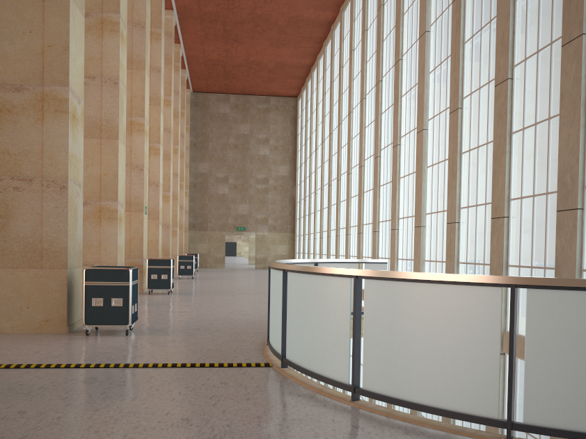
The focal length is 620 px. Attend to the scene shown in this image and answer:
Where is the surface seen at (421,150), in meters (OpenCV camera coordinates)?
(4.67, -2.50, 22.56)

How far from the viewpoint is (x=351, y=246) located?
35152mm

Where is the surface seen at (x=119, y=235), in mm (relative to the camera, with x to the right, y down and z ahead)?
(-5876, 541, 20966)

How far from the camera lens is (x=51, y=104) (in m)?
14.2

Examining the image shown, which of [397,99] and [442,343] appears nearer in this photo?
[442,343]

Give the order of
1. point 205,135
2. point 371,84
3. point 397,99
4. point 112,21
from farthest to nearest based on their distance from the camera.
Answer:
point 205,135 > point 371,84 > point 397,99 > point 112,21

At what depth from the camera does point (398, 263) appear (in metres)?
25.4

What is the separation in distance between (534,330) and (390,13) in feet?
79.8

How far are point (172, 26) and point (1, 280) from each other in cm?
3076

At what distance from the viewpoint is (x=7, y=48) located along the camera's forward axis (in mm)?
14178

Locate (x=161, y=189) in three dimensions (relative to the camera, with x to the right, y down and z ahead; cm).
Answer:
(-733, -162, 3460)

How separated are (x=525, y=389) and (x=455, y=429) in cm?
93

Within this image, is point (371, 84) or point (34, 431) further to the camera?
point (371, 84)

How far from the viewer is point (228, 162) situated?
6192 cm

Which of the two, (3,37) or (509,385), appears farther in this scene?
(3,37)

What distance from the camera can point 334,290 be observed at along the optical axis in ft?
27.9

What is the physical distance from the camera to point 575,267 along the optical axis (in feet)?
40.4

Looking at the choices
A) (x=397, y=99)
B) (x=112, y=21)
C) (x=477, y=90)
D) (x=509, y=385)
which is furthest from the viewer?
(x=397, y=99)

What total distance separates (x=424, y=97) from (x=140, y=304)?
12.5 meters

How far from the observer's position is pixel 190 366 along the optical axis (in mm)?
10191

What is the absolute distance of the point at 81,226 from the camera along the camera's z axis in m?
15.5

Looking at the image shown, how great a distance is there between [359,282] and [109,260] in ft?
47.1

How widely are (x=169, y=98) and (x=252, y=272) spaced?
1750cm
